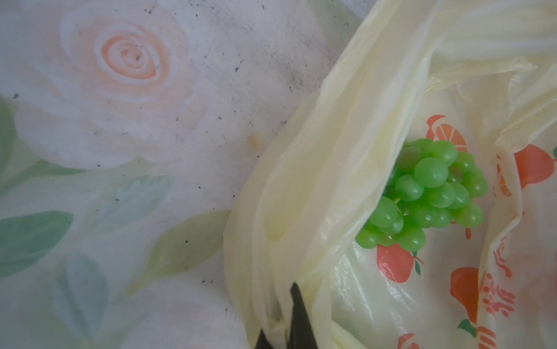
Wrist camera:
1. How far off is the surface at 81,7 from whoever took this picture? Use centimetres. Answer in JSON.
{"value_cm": 12.1}
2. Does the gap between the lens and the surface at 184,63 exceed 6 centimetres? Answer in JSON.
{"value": true}
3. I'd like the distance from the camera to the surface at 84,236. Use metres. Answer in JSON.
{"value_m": 0.112}
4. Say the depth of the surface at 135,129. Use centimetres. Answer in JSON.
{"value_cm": 12.6}
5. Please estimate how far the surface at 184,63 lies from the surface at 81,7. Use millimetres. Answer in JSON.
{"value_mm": 53}
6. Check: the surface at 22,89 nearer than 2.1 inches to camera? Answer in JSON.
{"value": false}
